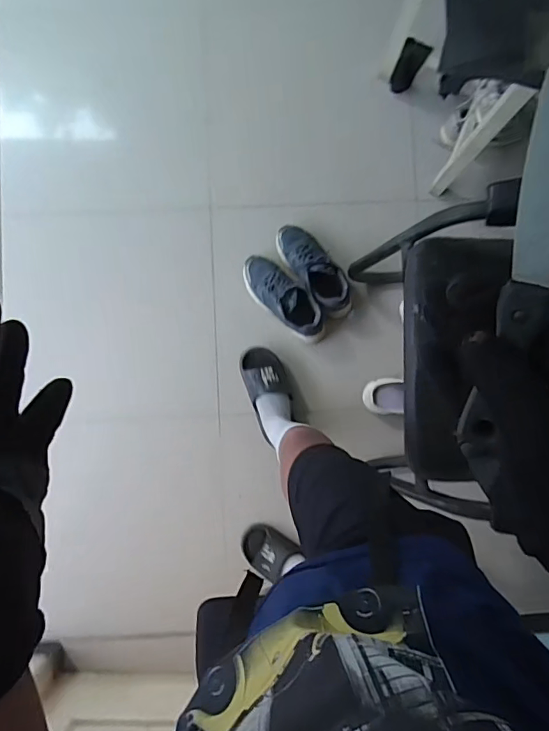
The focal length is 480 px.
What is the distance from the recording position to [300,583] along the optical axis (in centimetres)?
48.0

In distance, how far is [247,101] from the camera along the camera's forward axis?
1380 mm

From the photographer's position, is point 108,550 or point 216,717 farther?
point 108,550

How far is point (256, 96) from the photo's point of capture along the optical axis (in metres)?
1.379

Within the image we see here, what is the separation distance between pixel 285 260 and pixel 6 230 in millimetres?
805

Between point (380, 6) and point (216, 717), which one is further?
point (380, 6)

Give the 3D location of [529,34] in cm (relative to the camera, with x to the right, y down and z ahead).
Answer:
(41.7, -54.3, 77.9)

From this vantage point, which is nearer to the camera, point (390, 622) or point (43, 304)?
point (390, 622)

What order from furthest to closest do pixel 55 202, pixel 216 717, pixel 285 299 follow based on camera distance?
pixel 55 202, pixel 285 299, pixel 216 717

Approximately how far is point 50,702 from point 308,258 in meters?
1.312

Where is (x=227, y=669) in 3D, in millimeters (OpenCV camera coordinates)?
(-37, 237, 371)

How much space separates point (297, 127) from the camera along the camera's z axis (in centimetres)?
139.1

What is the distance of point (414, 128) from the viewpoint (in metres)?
1.344

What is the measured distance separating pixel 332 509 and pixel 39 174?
1.306 m

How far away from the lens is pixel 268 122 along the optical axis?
4.549 ft

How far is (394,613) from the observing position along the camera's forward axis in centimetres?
37.0

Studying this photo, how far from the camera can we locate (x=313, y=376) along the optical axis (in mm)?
1384

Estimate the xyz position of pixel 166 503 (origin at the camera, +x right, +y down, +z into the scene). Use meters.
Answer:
(-0.301, 0.387, 1.333)

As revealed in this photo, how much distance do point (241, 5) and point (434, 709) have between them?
1614 mm

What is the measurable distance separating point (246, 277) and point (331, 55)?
0.676 metres

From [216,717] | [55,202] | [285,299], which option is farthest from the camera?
[55,202]

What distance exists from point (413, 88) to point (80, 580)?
1.631 metres

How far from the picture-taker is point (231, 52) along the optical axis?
1355mm
